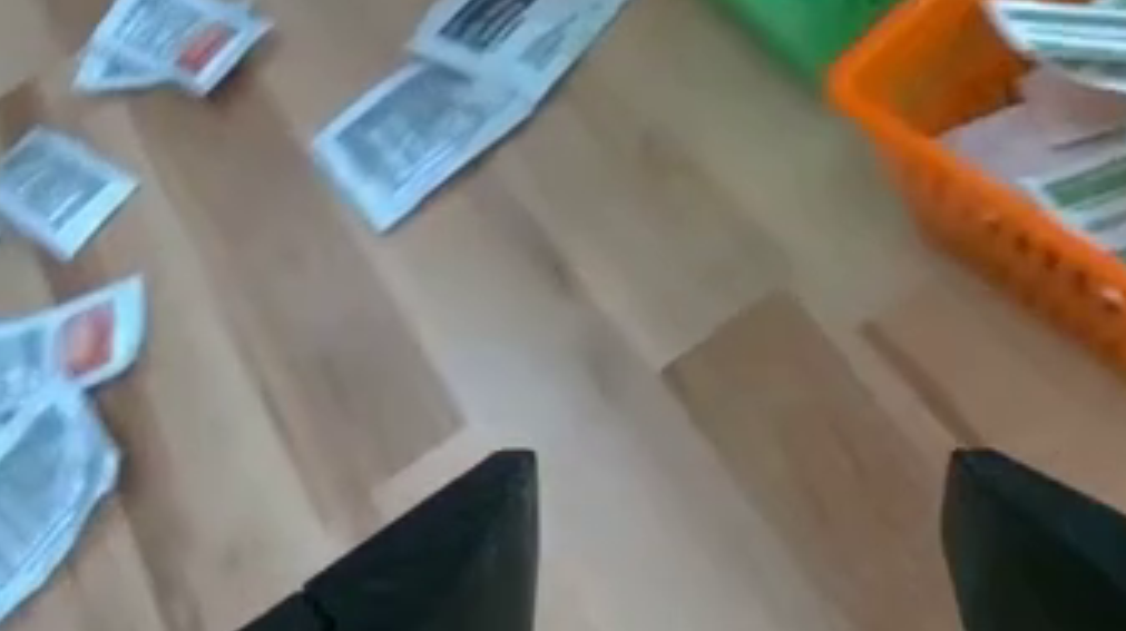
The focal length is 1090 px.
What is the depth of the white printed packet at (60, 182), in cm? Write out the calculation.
Physical span ≈ 3.3 cm
Opposite edges: (22, 229), (88, 150)
Span in the image = √((88 − 22)² + (229 − 150)²) = 103 px
Distance = focal length × physical span / span in the image = 1090 × 3.3 / 103 = 34.9 cm
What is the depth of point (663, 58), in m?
0.315
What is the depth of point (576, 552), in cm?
24.4
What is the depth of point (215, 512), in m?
0.272
